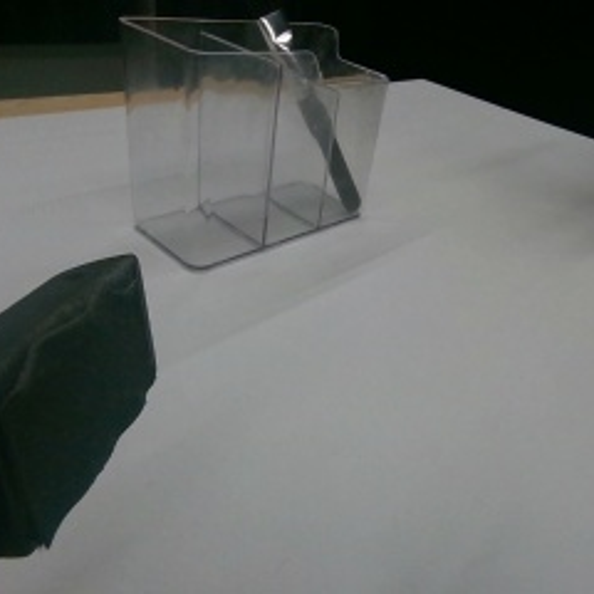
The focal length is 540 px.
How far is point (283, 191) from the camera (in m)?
0.280
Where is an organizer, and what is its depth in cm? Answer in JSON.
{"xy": [253, 117], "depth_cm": 24.2}
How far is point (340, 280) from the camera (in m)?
0.282
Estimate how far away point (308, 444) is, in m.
0.190
